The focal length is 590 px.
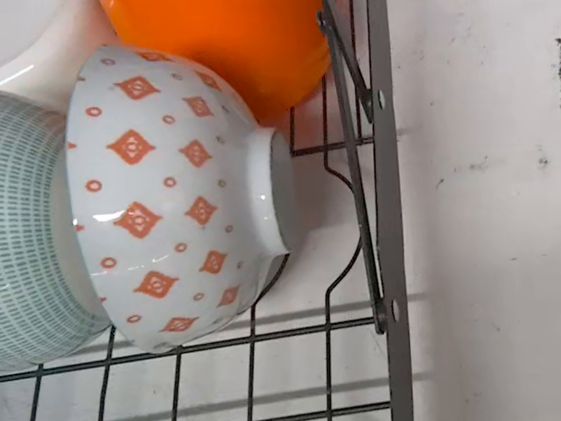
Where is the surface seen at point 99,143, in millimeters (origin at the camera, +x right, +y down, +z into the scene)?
(-55, -19, 217)

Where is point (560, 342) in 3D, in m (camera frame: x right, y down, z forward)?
(0.124, 0.054, 0.238)

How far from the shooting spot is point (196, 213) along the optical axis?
8.63 inches

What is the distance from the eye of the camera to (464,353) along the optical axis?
0.253 metres

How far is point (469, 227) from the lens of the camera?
0.921ft

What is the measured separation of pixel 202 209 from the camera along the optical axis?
0.722ft

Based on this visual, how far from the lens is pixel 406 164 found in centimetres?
31.2

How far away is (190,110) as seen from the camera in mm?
227

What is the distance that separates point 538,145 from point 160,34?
18.6cm

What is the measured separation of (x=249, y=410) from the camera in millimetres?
271

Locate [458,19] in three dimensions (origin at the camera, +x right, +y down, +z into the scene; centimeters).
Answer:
(10.5, -10.4, 34.3)

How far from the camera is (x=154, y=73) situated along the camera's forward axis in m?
0.234

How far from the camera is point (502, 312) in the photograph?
0.835 ft
